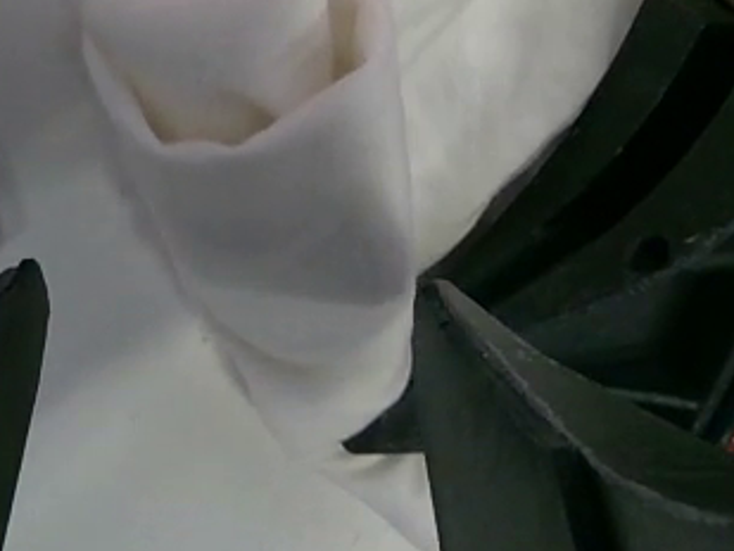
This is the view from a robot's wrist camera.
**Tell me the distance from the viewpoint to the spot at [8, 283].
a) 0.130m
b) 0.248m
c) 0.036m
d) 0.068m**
a

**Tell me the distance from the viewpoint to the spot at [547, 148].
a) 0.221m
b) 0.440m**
a

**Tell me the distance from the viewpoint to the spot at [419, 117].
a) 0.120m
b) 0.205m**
b

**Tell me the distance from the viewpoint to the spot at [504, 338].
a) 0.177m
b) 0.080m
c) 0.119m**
c

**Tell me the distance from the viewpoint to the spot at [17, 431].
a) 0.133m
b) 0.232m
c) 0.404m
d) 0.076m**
a

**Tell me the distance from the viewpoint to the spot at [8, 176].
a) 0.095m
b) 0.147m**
b

